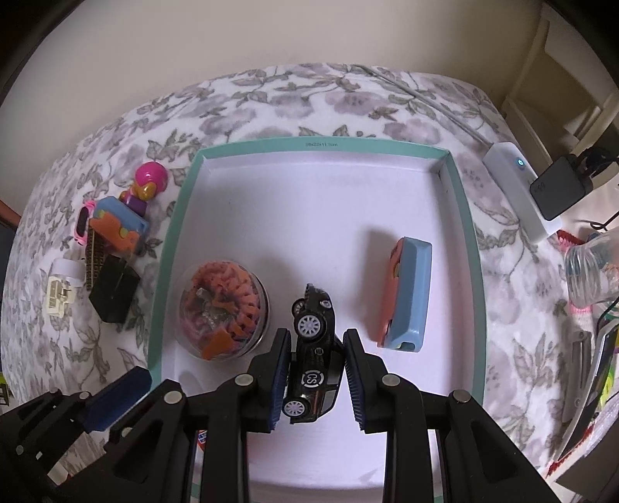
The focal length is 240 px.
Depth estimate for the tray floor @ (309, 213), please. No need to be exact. Around 7 in.
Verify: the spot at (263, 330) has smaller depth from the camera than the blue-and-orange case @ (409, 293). No.
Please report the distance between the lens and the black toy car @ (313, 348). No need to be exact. Around 4 in.
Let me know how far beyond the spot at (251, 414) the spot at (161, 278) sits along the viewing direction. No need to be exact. Around 3 in.
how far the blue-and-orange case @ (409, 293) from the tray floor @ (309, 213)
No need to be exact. Around 4 in.
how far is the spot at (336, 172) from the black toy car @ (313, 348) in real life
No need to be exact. Around 6 in.
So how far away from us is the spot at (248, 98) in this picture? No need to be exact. Around 10 in.
